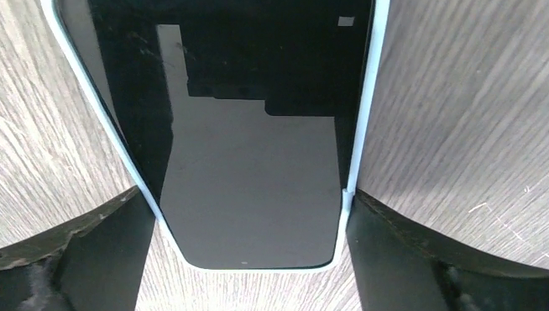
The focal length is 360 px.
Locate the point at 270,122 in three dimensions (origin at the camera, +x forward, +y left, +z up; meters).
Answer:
(0.106, 0.001, 0.010)

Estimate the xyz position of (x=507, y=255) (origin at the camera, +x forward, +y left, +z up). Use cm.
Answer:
(19.5, -12.1, -5.2)

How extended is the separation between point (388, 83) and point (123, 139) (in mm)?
83

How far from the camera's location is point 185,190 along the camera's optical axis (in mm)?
131

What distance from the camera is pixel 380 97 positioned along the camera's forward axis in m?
0.112

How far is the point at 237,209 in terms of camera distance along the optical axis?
5.50 inches

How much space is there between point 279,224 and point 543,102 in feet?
0.319

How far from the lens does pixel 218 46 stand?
0.289 feet

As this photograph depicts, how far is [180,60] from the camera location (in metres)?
0.091

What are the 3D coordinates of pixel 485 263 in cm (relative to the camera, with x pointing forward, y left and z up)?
(7.1, -4.0, -2.1)

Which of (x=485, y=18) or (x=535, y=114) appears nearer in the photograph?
(x=485, y=18)

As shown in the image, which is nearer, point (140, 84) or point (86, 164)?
point (140, 84)

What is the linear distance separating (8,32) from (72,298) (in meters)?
0.072

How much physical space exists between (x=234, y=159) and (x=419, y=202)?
3.40 inches

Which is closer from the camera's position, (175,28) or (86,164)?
(175,28)

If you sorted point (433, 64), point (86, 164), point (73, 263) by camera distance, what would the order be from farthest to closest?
point (86, 164) → point (433, 64) → point (73, 263)

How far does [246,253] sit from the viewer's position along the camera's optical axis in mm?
167

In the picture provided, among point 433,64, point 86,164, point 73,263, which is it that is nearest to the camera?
point 73,263

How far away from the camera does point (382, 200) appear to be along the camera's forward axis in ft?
0.511

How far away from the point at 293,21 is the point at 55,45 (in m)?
0.067

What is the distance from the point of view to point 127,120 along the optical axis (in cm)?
10.6

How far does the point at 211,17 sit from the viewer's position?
3.25 inches
